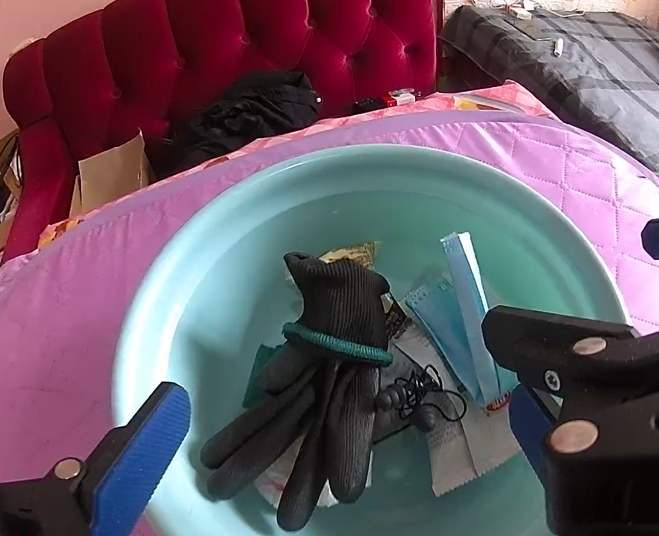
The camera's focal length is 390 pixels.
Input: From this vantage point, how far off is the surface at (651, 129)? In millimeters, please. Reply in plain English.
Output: The distance from the camera to the surface at (651, 129) comes out to 680mm.
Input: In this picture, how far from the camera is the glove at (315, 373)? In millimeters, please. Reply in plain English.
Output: Relative to the camera, the glove at (315, 373) sits at a depth of 191mm.
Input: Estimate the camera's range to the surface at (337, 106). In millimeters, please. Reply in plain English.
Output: In this image, the depth of the surface at (337, 106) is roughly 1026mm.
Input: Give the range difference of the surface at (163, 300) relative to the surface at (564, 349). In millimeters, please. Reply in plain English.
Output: Relative to the camera, the surface at (163, 300) is deeper than the surface at (564, 349) by 131mm.
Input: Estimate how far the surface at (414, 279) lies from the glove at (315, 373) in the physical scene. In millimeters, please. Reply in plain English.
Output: The vector from the glove at (315, 373) to the surface at (414, 279) has a length of 117mm.
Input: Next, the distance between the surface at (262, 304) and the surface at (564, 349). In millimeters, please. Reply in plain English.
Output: Measured in 3D, the distance from the surface at (262, 304) to the surface at (564, 349) is 215mm.
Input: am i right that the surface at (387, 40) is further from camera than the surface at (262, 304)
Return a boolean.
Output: true
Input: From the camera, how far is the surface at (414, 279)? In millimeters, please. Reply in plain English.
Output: Relative to the camera, the surface at (414, 279) sits at a depth of 275mm.
